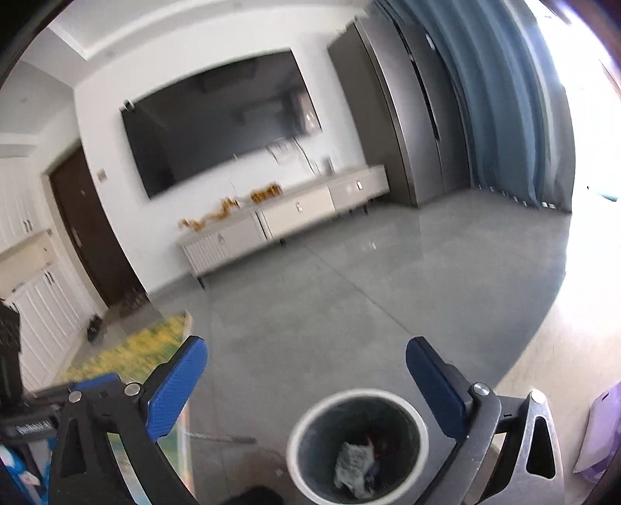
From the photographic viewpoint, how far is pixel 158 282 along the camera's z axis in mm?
1881

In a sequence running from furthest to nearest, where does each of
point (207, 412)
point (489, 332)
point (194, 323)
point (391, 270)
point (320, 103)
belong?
point (320, 103) → point (194, 323) → point (391, 270) → point (207, 412) → point (489, 332)

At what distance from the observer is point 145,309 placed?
70.43 inches

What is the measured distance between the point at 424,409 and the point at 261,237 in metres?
1.544

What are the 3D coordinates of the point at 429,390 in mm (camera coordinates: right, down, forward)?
(52, 50, 82)

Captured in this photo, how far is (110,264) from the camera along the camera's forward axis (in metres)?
2.098

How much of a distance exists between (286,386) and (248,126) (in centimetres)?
183.0

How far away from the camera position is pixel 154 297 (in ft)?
6.193

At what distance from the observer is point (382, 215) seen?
1898 millimetres

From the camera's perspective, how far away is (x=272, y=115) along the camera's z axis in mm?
1657

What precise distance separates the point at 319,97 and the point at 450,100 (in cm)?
123.7

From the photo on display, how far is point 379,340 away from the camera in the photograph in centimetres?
84.6

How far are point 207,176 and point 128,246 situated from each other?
939 millimetres

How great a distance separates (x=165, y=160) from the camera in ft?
4.885

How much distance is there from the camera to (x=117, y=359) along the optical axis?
1.401 feet

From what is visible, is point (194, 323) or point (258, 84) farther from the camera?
point (258, 84)

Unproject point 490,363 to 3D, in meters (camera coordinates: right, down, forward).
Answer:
(0.605, 0.305, 0.571)

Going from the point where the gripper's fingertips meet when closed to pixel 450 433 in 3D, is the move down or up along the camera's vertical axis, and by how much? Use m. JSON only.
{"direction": "down", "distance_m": 0.023}

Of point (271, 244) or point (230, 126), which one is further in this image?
point (271, 244)

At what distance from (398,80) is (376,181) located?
36.77 inches

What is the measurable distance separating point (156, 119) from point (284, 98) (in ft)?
3.510

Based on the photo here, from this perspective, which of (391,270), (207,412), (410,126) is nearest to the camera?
(207,412)

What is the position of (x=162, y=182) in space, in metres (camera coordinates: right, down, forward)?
(-1.138, -0.694, 1.548)

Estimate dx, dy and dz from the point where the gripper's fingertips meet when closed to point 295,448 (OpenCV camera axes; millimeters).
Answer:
(-22, 292, 224)

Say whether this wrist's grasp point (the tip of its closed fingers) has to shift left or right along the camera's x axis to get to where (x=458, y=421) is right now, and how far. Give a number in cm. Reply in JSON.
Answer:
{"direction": "right", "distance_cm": 5.1}

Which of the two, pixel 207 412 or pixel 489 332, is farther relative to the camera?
pixel 207 412

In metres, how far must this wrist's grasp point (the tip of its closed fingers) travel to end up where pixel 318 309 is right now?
1.005
